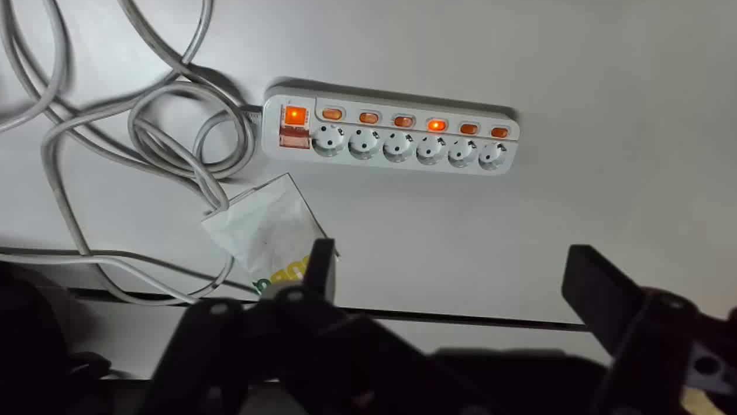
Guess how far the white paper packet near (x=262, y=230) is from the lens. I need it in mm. Roughly 563 mm.
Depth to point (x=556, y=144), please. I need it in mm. Roughly 598 mm.
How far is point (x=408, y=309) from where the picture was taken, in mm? Roughly 704 mm.
